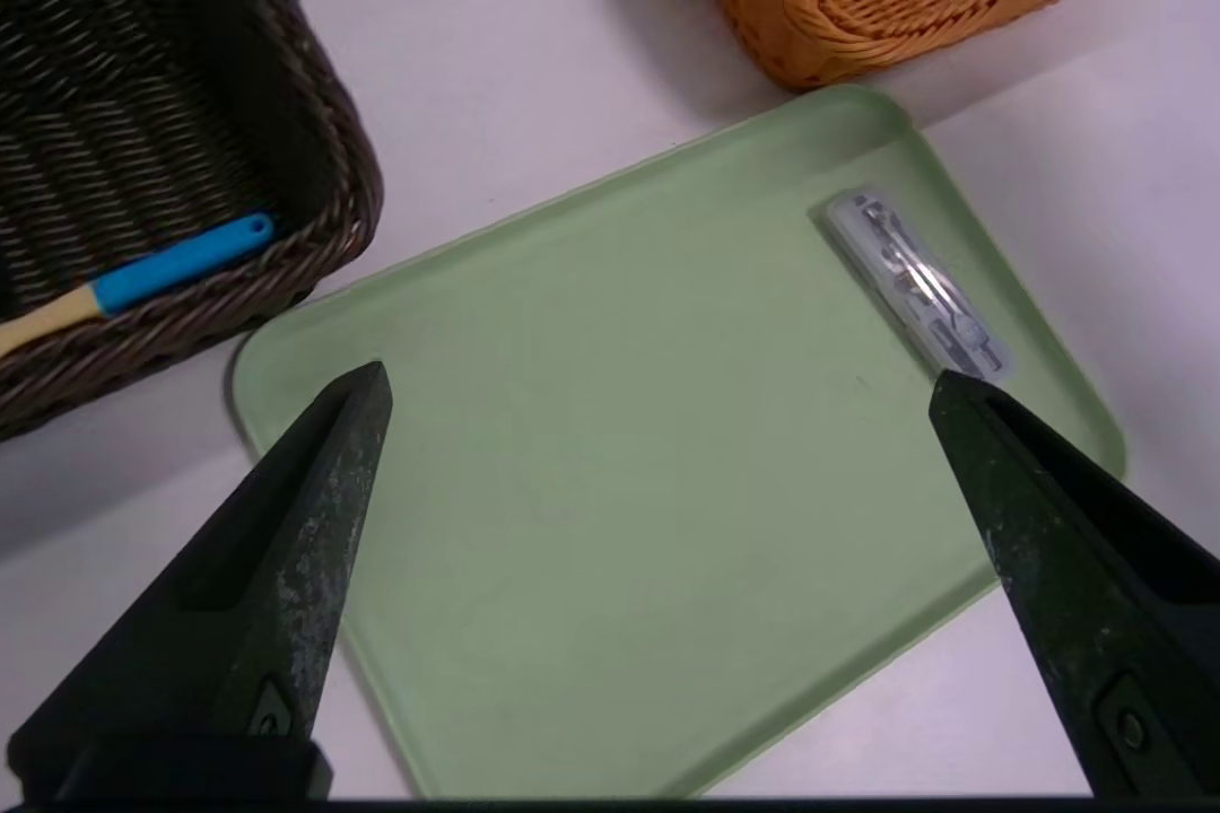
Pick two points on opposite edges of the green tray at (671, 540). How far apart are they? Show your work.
True size ≈ 27.1 cm
Edges: (568, 195), (815, 709)
Apparent size = √((815 - 568)² + (709 - 195)²) = 570 px
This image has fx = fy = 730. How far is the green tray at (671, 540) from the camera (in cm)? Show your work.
Distance = focal length · true size / apparent size = 730 · 27.1 / 570 = 34.7 cm
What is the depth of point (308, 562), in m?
0.087
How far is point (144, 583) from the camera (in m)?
0.301
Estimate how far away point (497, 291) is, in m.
0.354
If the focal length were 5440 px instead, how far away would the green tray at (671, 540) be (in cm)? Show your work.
Distance = focal length · true size / apparent size = 5440 · 27.1 / 570 = 258.6 cm
